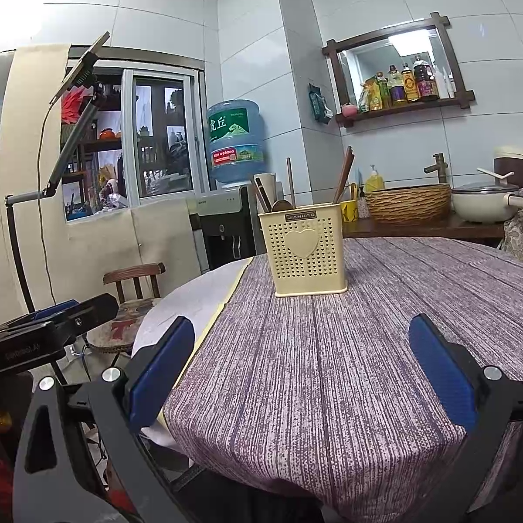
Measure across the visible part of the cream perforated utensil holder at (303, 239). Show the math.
Physical size ≈ 13.0 cm
Edges: (268, 255), (342, 247)
Apparent size = √((342 - 268)² + (255 - 247)²) = 74 px
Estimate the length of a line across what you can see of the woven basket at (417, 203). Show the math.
Physical size ≈ 13.3 cm
Edges: (407, 186), (410, 222)
Apparent size = √((410 - 407)² + (222 - 186)²) = 36 px
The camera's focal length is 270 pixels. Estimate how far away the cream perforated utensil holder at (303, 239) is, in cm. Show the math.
Distance from the camera = focal length · physical size / apparent size = 270 · 13.0 / 74 = 47.4 cm
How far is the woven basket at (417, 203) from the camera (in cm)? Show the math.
Distance from the camera = focal length · physical size / apparent size = 270 · 13.3 / 36 = 99.8 cm
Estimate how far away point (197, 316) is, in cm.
43.3
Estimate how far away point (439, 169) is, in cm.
112.2
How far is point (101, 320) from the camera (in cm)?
13.1
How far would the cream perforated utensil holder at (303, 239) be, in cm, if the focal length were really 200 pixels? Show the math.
Distance from the camera = focal length · physical size / apparent size = 200 · 13.0 / 74 = 35.1 cm
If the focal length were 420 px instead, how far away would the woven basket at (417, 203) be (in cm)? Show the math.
Distance from the camera = focal length · physical size / apparent size = 420 · 13.3 / 36 = 155.2 cm
